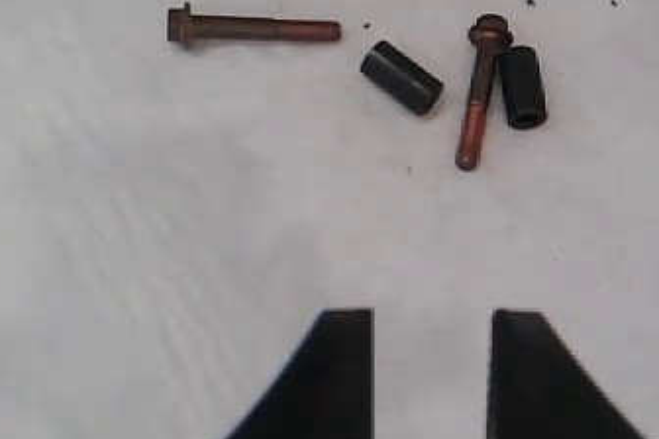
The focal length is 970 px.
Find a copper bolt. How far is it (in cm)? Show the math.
Pixel: (185, 28)
Edges: (167, 25), (340, 25)
Size in pixels = 340 - 167 = 173 px
Real size ≈ 7.5 cm
Depth = focal length * real size / size in pixels = 970 * 7.5 / 173 = 42.1 cm
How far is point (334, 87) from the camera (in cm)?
43.1
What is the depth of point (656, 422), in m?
0.371
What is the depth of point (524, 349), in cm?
10.3
